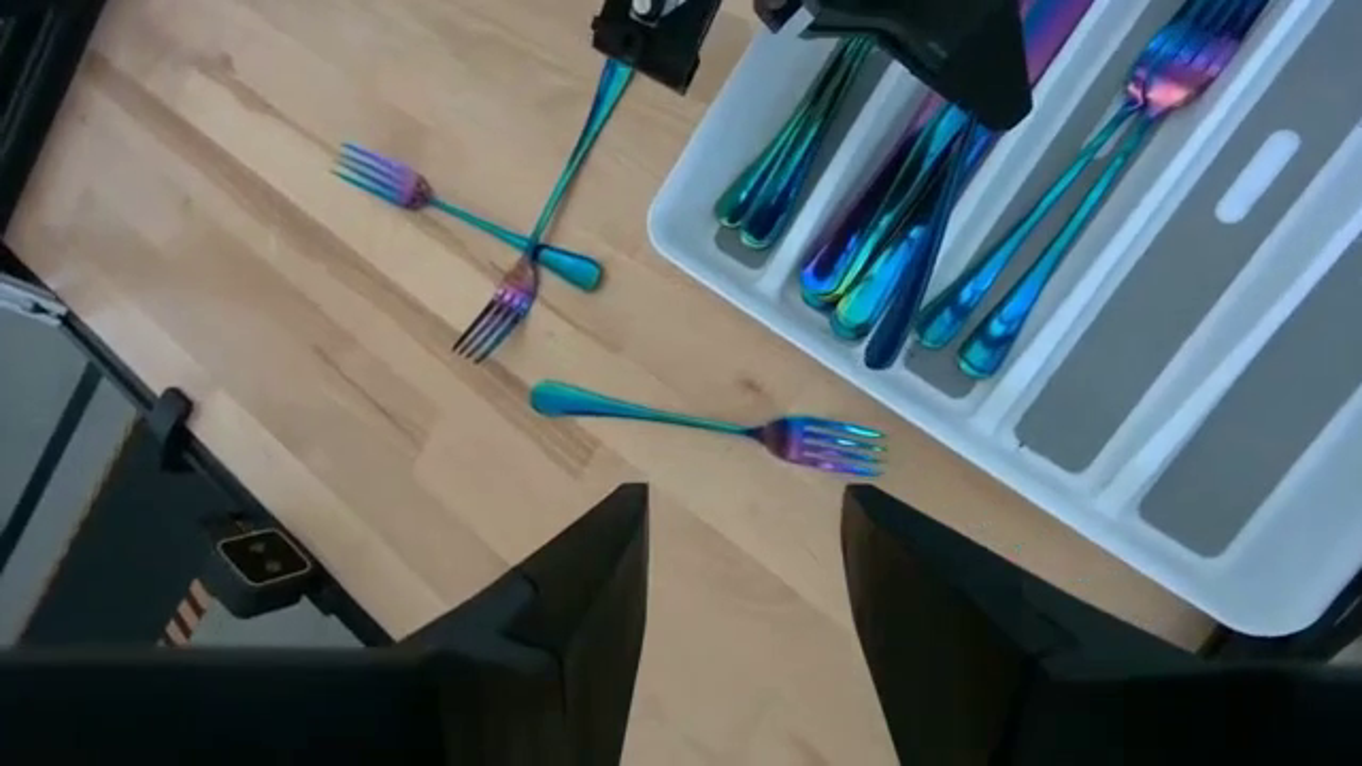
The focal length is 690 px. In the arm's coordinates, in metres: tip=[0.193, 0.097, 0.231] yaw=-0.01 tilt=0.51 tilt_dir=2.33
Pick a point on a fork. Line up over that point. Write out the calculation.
Fork: at (831, 445)
Where the gripper would land: (886, 423)
Error right in the picture: about -0.026 m
Error up in the picture: about -0.011 m
Picture right, in the arm's axes = (cos(yaw), sin(yaw)) = (cos(-0.01), sin(-0.01)) = (1.000, -0.010)
Picture up, in the arm's axes = (-sin(yaw), cos(yaw)) = (0.010, 1.000)
Move = error right * picture right + error up * picture up = -0.026 * (1.000, -0.010) + (-0.011) * (0.010, 1.000) = (-0.026, -0.011) m
Goal = tip + move = (0.193, 0.097) + (-0.026, -0.011) = (0.167, 0.086) m
Length of the move = sqrt((-0.026)^2 + (-0.011)^2) = 0.028 m
Lined up to begin with (within 0.02 m)? 0.028 >= 0.02, so no
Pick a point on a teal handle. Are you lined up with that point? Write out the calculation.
Teal handle: at (560, 401)
Where the gripper would land: (886, 423)
Error right in the picture: about -0.181 m
Error up in the picture: about 0.009 m
Picture right, in the arm's axes = (cos(yaw), sin(yaw)) = (cos(-0.01), sin(-0.01)) = (1.000, -0.010)
Picture up, in the arm's axes = (-sin(yaw), cos(yaw)) = (0.010, 1.000)
Move = error right * picture right + error up * picture up = -0.181 * (1.000, -0.010) + 0.009 * (0.010, 1.000) = (-0.181, 0.011) m
Goal = tip + move = (0.193, 0.097) + (-0.181, 0.011) = (0.012, 0.108) m
Length of the move = sqrt((-0.181)^2 + 0.011^2) = 0.181 m
Lined up (within 0.02 m)? 0.181 >= 0.02, so no
